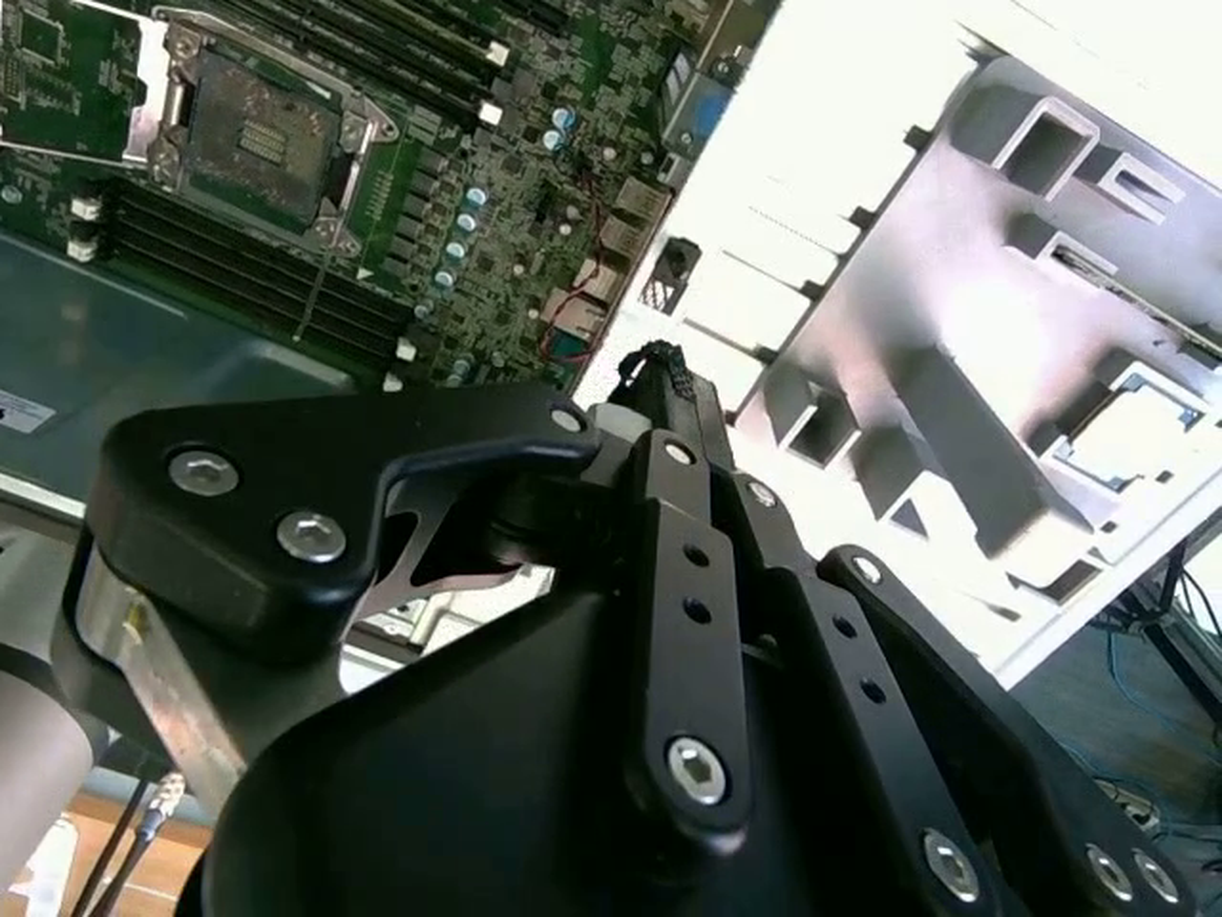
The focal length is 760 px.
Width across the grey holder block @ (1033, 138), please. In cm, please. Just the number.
5.3
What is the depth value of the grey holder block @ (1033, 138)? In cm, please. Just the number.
30.6
